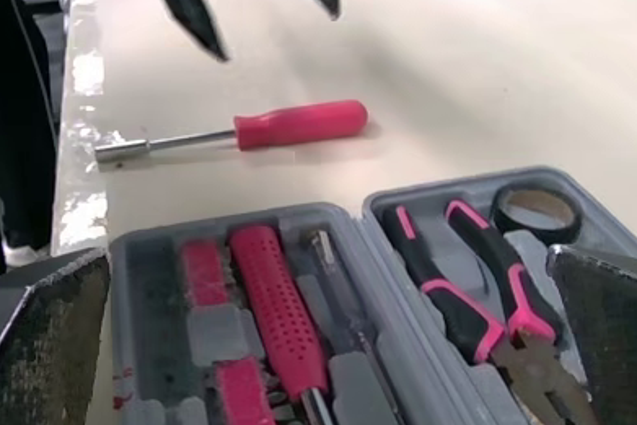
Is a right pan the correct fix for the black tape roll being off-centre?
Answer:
yes
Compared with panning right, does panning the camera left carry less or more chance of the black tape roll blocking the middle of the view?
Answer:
less
